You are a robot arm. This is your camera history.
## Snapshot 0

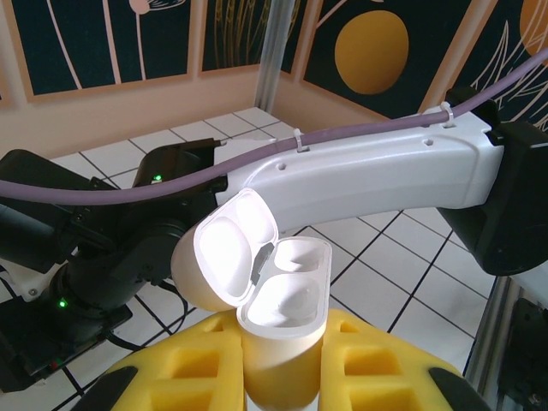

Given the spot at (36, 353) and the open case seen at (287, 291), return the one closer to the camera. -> open case seen at (287, 291)
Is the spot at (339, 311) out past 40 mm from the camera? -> yes
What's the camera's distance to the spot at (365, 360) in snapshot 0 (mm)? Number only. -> 71
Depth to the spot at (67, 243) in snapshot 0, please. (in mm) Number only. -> 223
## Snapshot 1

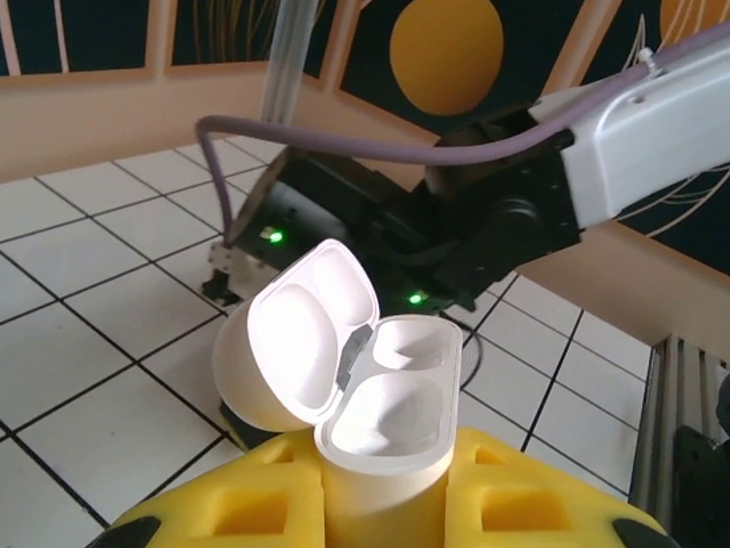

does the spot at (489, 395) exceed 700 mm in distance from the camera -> no
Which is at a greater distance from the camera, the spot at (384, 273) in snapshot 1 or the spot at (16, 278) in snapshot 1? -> spot at (16, 278) in snapshot 1
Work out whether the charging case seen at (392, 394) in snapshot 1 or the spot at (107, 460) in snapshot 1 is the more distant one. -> spot at (107, 460) in snapshot 1
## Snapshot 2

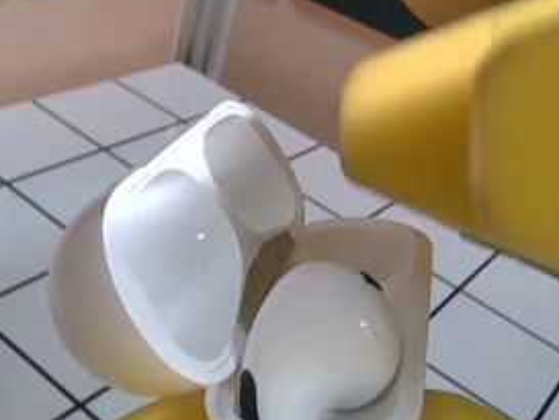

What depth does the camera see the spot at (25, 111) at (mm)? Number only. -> 713
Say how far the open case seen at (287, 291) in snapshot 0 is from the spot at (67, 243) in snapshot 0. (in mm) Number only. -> 194
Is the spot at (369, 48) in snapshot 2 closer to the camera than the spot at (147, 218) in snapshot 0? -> no
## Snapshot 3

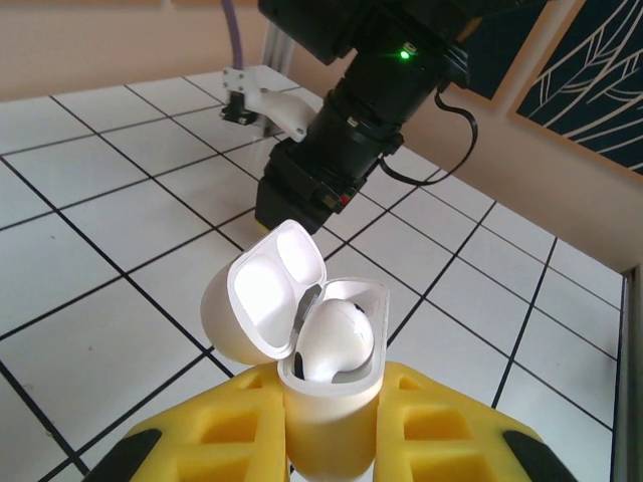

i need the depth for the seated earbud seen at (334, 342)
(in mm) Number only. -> 77
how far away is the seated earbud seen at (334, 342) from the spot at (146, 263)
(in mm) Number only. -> 307
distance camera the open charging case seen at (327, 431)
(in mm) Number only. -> 73
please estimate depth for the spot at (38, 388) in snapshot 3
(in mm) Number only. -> 249
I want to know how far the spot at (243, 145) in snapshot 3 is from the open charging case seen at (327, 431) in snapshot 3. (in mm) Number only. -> 496
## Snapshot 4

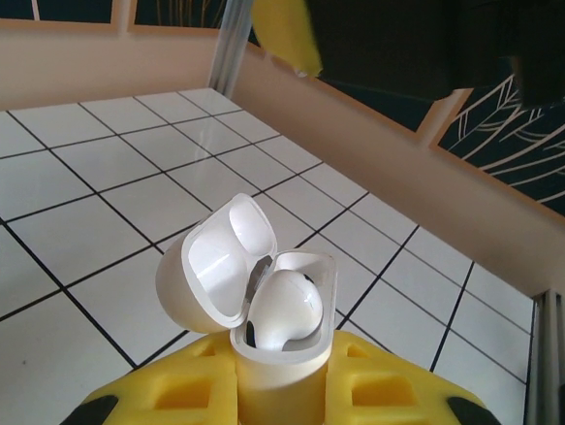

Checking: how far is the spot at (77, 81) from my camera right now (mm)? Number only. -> 569
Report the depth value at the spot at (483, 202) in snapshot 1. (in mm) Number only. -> 249
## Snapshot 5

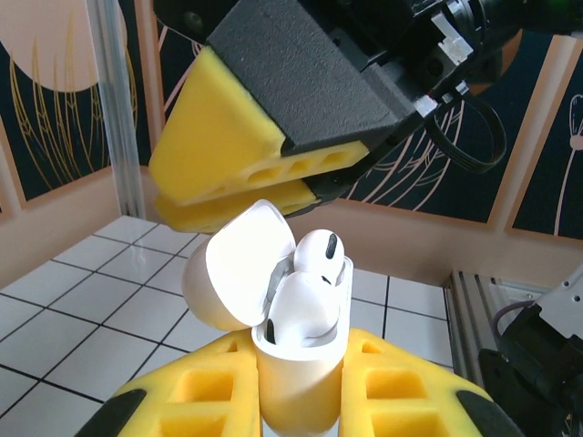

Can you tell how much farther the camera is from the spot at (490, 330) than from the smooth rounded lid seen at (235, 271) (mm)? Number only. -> 491
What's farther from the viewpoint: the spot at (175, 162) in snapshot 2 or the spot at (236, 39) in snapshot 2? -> spot at (236, 39) in snapshot 2
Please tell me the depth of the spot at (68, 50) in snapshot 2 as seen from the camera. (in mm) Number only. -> 764
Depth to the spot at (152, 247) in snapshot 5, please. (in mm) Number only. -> 713
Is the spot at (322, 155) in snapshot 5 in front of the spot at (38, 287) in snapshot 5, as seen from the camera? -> yes
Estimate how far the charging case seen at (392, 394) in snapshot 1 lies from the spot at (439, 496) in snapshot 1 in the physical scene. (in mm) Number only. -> 20
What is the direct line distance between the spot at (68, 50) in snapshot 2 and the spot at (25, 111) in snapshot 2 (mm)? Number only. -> 86
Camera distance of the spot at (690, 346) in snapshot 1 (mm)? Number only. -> 734
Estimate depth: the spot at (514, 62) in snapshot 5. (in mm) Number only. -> 542
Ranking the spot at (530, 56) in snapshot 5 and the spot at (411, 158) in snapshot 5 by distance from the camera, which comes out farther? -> spot at (411, 158) in snapshot 5
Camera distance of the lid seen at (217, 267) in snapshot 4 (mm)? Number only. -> 87
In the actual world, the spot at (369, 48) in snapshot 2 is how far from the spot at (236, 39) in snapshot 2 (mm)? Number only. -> 166
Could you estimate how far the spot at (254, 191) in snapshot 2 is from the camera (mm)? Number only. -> 112
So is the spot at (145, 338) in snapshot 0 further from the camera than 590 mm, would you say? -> no
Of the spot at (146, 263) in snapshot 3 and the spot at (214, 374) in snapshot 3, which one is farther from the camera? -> spot at (146, 263) in snapshot 3
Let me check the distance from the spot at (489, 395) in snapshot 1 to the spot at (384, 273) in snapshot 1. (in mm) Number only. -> 294
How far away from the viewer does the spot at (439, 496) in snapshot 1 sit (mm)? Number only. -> 75
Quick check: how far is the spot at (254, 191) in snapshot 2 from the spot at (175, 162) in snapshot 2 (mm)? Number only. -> 19
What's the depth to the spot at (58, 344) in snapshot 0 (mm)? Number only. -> 271
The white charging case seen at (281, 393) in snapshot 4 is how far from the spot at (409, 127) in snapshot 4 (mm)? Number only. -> 663
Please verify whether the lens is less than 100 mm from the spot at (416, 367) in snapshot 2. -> yes
